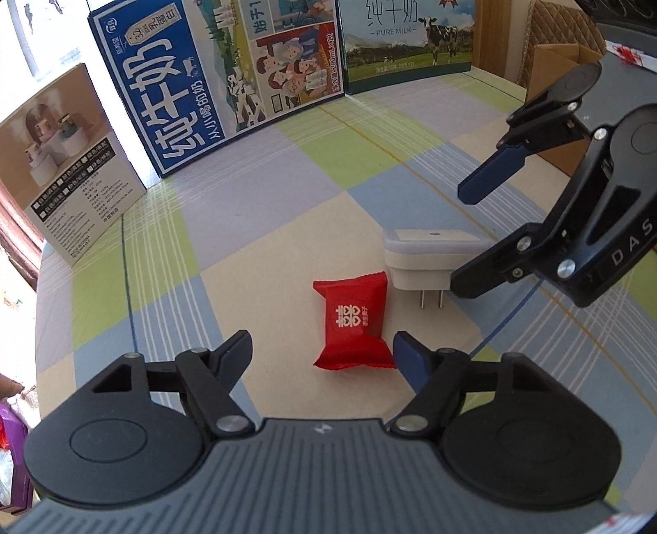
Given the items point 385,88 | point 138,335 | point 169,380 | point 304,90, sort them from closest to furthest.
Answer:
point 169,380 < point 138,335 < point 304,90 < point 385,88

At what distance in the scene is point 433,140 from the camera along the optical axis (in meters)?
0.31

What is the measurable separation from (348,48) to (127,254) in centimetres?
37.1

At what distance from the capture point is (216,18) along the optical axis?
232 mm

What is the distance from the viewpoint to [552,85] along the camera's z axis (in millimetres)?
134

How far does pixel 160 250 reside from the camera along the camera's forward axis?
258 millimetres

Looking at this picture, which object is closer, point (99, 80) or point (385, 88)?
point (99, 80)

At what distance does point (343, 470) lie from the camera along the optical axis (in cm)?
4.6

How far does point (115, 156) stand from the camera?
0.861 feet

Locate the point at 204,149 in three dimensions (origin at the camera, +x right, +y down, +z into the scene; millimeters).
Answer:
(-144, -136, 337)

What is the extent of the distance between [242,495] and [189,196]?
0.31 m

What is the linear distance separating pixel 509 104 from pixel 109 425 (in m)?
0.54

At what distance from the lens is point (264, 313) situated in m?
0.21

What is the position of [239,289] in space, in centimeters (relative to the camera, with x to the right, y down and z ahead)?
(-6.2, 2.1, 22.2)

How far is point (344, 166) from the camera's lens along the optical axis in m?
0.29

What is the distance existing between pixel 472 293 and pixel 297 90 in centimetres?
33.8

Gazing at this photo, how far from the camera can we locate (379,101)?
0.38 m

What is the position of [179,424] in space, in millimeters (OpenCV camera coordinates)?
(-31, 36, 55)

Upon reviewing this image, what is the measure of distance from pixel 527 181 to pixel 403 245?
0.21 m

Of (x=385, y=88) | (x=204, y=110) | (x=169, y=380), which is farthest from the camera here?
(x=385, y=88)

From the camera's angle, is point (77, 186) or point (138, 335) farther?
point (77, 186)

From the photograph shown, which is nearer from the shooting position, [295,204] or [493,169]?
[493,169]

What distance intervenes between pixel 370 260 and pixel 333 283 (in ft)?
0.15
